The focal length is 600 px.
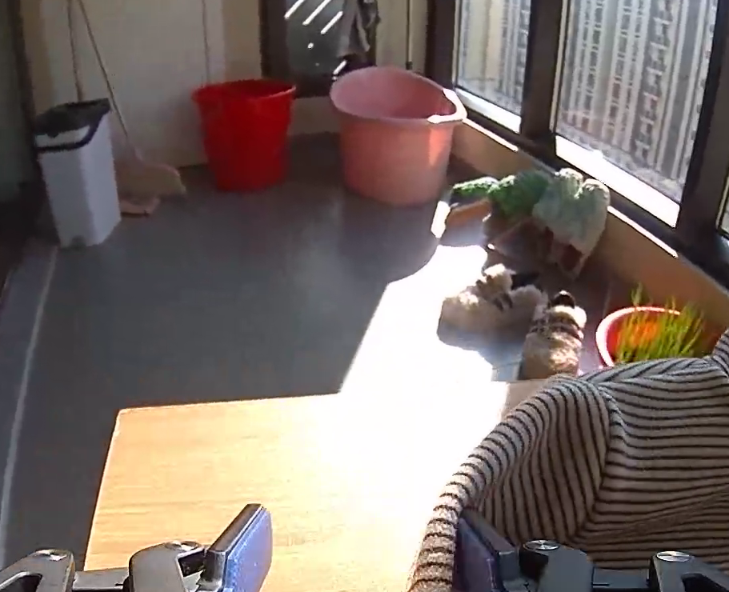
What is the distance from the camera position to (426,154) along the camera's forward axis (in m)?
1.750

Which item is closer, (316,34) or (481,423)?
(481,423)

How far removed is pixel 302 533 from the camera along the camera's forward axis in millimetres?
217

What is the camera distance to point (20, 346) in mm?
1170

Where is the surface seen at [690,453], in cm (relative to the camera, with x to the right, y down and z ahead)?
(10.2, 4.6, 16.2)

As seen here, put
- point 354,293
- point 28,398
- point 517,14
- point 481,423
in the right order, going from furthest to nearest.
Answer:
point 517,14
point 354,293
point 28,398
point 481,423

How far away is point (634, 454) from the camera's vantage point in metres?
0.157

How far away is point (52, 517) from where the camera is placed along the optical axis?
0.839 metres

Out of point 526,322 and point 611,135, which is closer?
point 526,322

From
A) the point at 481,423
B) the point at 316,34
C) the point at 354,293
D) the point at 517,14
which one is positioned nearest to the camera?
the point at 481,423

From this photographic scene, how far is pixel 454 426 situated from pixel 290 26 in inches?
80.78

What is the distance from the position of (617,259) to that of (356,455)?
4.118 feet

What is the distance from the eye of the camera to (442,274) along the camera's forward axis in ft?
4.843

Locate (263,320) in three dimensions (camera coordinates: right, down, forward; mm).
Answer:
(-221, 52, 1306)

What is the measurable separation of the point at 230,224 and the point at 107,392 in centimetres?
74.1

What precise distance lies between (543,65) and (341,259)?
0.834 metres

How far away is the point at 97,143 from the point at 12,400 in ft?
2.614

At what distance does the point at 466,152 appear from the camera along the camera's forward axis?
195.4cm

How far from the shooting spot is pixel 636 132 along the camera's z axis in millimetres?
1376

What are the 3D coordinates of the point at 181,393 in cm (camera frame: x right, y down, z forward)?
(-35.4, 18.2, 110.7)

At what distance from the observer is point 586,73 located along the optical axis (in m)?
1.509

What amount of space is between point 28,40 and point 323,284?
1321 mm
